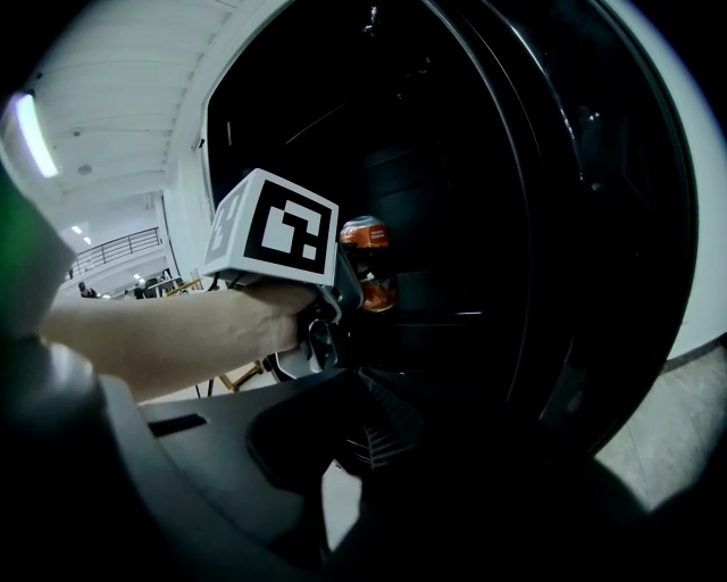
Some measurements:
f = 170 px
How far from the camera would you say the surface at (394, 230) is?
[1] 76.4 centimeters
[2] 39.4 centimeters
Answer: 2
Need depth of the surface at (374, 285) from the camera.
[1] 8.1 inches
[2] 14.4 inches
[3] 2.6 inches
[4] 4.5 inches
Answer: 1
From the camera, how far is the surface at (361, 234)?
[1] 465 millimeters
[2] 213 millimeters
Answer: 2
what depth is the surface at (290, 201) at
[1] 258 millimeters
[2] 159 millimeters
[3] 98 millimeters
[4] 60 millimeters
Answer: 3
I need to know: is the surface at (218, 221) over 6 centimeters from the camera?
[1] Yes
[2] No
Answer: 1
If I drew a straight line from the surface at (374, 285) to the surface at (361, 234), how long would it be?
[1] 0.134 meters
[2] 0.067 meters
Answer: 2
